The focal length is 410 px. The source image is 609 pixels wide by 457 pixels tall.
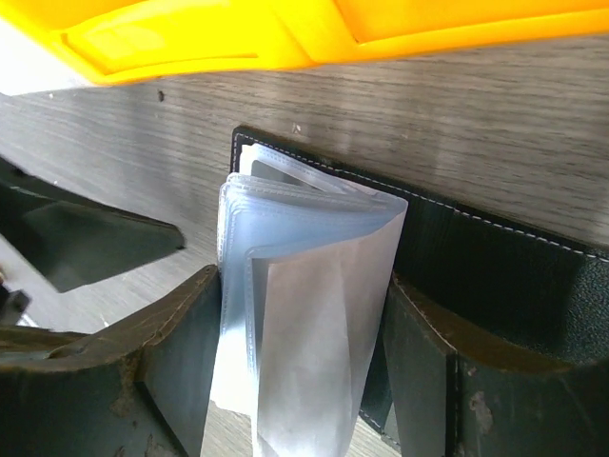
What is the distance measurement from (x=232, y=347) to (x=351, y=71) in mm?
99

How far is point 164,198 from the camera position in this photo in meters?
0.235

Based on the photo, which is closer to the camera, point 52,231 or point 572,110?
point 572,110

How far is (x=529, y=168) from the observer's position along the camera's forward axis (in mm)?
111

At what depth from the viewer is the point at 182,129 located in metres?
0.205

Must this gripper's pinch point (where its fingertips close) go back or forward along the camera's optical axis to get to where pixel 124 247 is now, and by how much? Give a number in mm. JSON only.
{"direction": "forward", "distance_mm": 59}

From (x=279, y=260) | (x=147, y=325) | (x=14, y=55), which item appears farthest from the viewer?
(x=14, y=55)

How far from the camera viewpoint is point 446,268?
13.5 centimetres

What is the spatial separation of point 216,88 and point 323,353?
123mm

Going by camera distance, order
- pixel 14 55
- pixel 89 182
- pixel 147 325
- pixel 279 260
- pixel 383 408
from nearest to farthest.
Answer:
pixel 147 325 → pixel 279 260 → pixel 383 408 → pixel 14 55 → pixel 89 182

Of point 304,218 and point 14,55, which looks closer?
point 304,218

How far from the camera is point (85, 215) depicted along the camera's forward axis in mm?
196

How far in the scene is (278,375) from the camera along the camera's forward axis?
12.3 centimetres

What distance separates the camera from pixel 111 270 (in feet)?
0.709

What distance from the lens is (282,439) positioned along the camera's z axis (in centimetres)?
13.2

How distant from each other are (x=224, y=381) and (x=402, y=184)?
9.0 centimetres

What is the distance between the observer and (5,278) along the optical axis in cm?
53.0

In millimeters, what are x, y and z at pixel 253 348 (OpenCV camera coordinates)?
(-15, 35, 121)

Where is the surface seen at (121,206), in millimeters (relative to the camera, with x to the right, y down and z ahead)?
(-120, -15, 270)

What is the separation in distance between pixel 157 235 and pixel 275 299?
0.381 feet

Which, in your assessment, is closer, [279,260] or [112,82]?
[279,260]

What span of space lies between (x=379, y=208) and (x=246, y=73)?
84 mm

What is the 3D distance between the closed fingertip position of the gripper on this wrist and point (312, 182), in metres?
0.036

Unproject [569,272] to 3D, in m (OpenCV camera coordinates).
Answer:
(0.074, 0.012, 0.112)

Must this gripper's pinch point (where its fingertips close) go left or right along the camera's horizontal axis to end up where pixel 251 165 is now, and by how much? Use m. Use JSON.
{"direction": "left", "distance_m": 0.022}

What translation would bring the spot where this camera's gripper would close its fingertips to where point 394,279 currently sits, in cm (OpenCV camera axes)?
(2.8, -0.2, -2.3)
